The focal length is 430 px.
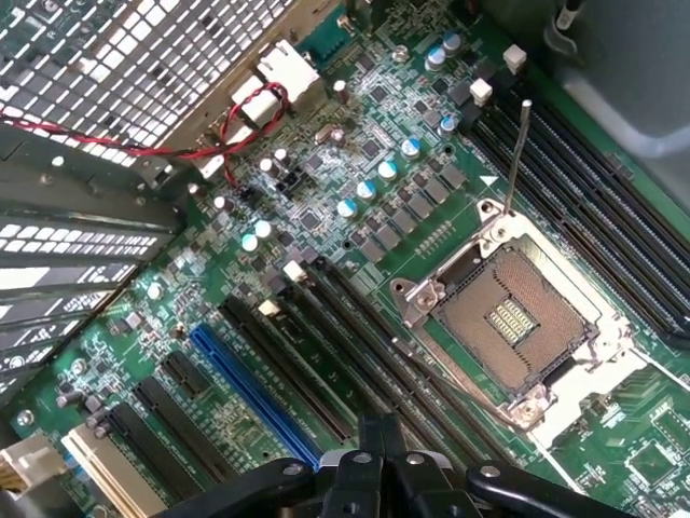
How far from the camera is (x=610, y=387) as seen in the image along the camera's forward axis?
18.3 cm

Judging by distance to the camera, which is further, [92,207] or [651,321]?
[651,321]

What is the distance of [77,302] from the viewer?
0.653ft

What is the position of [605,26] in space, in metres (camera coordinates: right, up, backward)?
(0.097, 0.088, -0.155)

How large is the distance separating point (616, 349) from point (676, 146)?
0.295ft

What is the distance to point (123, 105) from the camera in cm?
14.8

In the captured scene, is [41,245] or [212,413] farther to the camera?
[212,413]

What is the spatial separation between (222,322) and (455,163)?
0.140 metres

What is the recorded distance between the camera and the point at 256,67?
182mm

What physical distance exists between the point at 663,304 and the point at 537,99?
0.111 m

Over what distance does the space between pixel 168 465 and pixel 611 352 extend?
0.220m

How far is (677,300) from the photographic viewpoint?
19.0cm

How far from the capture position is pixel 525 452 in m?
0.201

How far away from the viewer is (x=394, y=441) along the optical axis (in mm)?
114

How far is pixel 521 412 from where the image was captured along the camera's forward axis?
0.641ft

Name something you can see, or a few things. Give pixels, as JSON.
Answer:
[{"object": "red wire", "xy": [129, 145]}]

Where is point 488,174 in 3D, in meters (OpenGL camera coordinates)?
(0.069, 0.043, -0.202)

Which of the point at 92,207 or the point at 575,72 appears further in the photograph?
the point at 575,72
